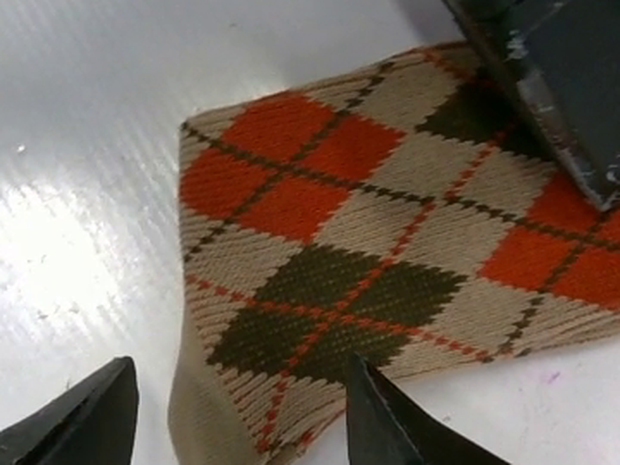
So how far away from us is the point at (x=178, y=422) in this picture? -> 6.7 inches.
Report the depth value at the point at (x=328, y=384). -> 6.5 inches.
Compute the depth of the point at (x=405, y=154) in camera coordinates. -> 6.6 inches.
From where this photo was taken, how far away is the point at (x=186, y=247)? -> 6.7 inches.
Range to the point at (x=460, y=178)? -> 6.5 inches.
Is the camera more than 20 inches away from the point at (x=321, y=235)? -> No.
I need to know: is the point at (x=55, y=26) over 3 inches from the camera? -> Yes.
